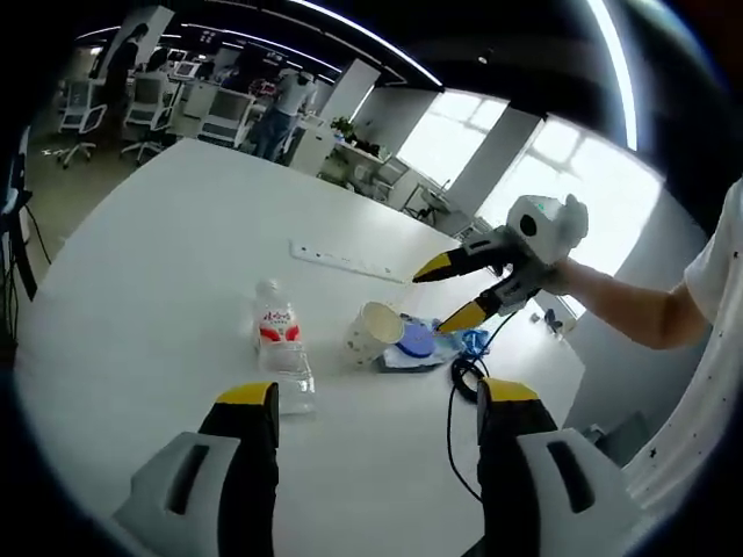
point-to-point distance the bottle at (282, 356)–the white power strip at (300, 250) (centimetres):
29.5
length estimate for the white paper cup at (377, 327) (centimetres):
9.5
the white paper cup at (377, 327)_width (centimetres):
5.4
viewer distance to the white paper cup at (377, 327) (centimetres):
31.6
